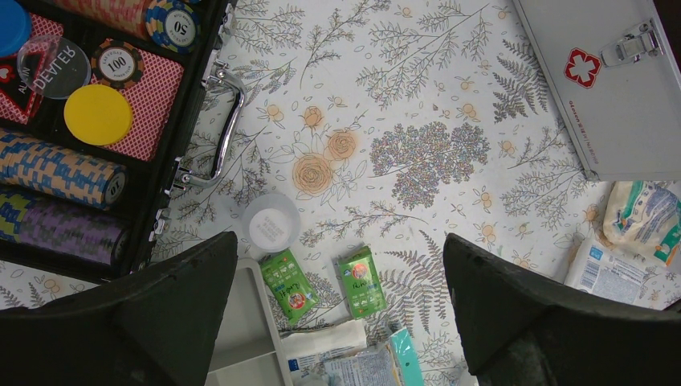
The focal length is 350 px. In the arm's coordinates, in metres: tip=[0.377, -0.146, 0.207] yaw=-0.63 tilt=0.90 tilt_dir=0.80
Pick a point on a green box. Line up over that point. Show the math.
Green box: at (362, 289)
Spot straight below the gripper: (305, 217)
Error right in the image ≈ 0.054 m
Error up in the image ≈ -0.069 m
Image right, in the arm's axes = (cos(yaw), sin(yaw)) = (cos(-0.63), sin(-0.63)) = (0.808, -0.589)
Image up, in the arm's axes = (-sin(yaw), cos(yaw)) = (0.589, 0.808)
Move = error right × image right + error up × image up = 0.054 × (0.808, -0.589) + (-0.069) × (0.589, 0.808) = (0.003, -0.088) m
Goal = tip + move = (0.377, -0.146) + (0.003, -0.088) = (0.380, -0.234) m
Distance to move = √(0.003² + (-0.088)²) = 0.088 m
Already lined up (within 0.02 m)? 0.088 ≥ 0.02, so no
